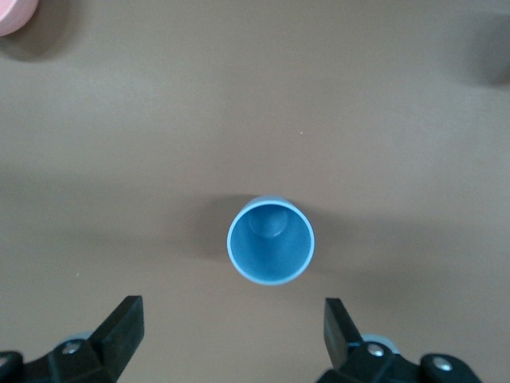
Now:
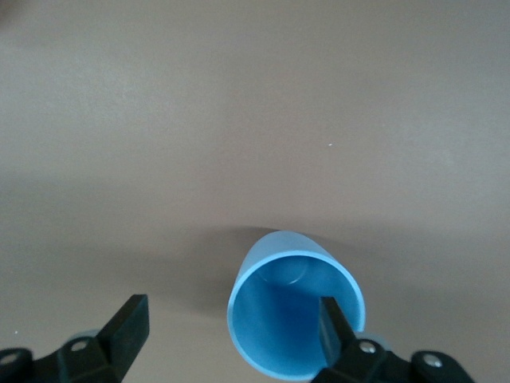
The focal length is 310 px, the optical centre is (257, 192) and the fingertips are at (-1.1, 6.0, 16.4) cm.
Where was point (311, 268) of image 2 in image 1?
[288, 222]
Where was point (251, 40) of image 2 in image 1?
[242, 56]
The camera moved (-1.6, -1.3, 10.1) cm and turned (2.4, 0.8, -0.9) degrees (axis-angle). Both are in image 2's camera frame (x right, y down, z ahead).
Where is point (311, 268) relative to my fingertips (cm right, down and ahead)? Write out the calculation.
Same point in image 1: (288, 222)
Lens distortion: small
With the camera's turn undone = (288, 222) rotated by (-2.4, -0.8, 0.9) degrees = (283, 236)
Parallax in y = 236 − 268 = -32 px
Pixels from centre = 236 − 192 = 44 px
Depth = (focal length × move down − pixels from centre × move ahead) ÷ parallax = (310 × (-1.3) − 44 × 10.1) ÷ (-32) = (-403 − 444.4) ÷ (-32) = -847.4 ÷ (-32) = 26.5 cm
Right of the camera = (x − centre x) × depth ÷ focal length = (311 − 257) × 26.5 ÷ 310 = 4.6 cm
Down from the camera = (y − centre y) × depth ÷ focal length = (268 − 192) × 26.5 ÷ 310 = 6.5 cm
From the fingertips = (right, down, depth) − fingertips = (4.6, 6.5, 26.5) − (-1.1, 6.0, 16.4) = (5.7, 0.5, 10.1) cm
Between the fingers? no
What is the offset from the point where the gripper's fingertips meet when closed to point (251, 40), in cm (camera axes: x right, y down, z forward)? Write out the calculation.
Same point in image 1: (242, 56)
Lens distortion: small
With the camera's turn undone = (242, 56) rotated by (-2.4, -0.8, 0.9) degrees = (240, 71)
Parallax in y = 71 − 40 = 31 px
Pixels from centre = 71 − 192 = -121 px
Depth = (focal length × move down − pixels from centre × move ahead) ÷ parallax = (310 × (-1.3) − (-121) × 10.1) ÷ 31 = (-403 − (-1222.1)) ÷ 31 = 819.1 ÷ 31 = 26.4 cm
Right of the camera ≈ -0.5 cm
Down from the camera ≈ -13.1 cm
From the fingertips = (right, down, depth) − fingertips = (-0.5, -13.1, 26.4) − (-1.1, 6.0, 16.4) = (0.6, -19.1, 10.0) cm
Between the fingers? no
